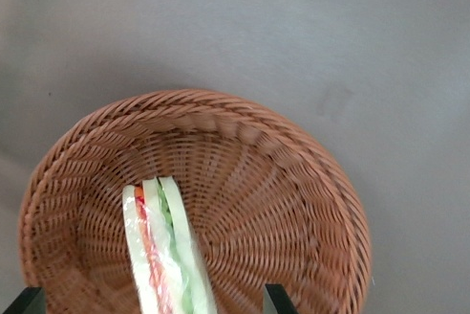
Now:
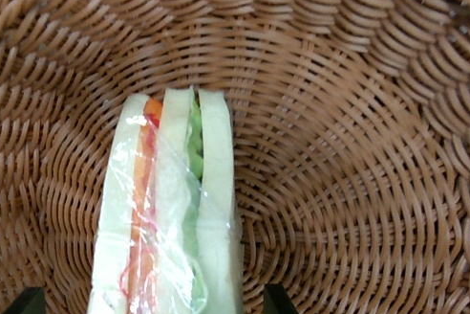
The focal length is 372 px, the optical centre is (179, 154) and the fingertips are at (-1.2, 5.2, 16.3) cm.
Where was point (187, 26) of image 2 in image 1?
[143, 140]
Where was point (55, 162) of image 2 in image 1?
[86, 228]
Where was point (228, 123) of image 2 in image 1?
[177, 195]
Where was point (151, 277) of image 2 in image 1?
[162, 276]
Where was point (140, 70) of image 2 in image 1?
[123, 168]
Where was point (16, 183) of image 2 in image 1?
[66, 247]
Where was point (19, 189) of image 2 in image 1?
[68, 249]
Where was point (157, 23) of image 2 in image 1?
[127, 143]
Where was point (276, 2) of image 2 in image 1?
[186, 124]
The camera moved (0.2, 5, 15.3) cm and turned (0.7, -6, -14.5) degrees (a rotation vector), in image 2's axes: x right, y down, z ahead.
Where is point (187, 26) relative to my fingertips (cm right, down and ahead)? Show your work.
In image 1: (143, 140)
Lens distortion: small
With the camera's turn undone = (143, 140) rotated by (-0.7, 6, 14.5) degrees = (186, 141)
Shift in y = 141 - 26 = 115 px
Pixels from centre = 141 - 154 = -13 px
Depth = (focal length * move down - pixels from centre * move ahead) / shift = (372 * 5 - (-13) * 15.3) / 115 = (1860 - (-198.9)) / 115 = 2058.9 / 115 = 17.9 cm
Right of the camera = (x - centre x) * depth / focal length = (187 - 179) * 17.9 / 372 = 0.4 cm
Down from the camera = (y - centre y) * depth / focal length = (26 - 154) * 17.9 / 372 = -6.2 cm
From the fingertips = (right, down, depth) - fingertips = (0.4, -6.2, 17.9) - (-1.2, 5.2, 16.3) = (1.6, -11.4, 1.6) cm
Between the fingers? no
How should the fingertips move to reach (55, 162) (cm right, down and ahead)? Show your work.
In image 1: (86, 228)
Lens distortion: small
With the camera's turn undone = (86, 228) rotated by (-0.7, 6, 14.5) degrees = (110, 211)
Shift in x = 110 - 55 = 55 px
Pixels from centre = 110 - 179 = -69 px
Depth = (focal length * move right - pixels from centre * move ahead) / shift = (372 * 0.2 - (-69) * 15.3) / 55 = (74.4 - (-1055.7)) / 55 = 1130.1 / 55 = 20.5 cm
Right of the camera = (x - centre x) * depth / focal length = (55 - 179) * 20.5 / 372 = -6.8 cm
Down from the camera = (y - centre y) * depth / focal length = (162 - 154) * 20.5 / 372 = 0.4 cm
From the fingertips = (right, down, depth) - fingertips = (-6.8, 0.4, 20.5) - (-1.2, 5.2, 16.3) = (-5.6, -4.8, 4.2) cm
Between the fingers? no
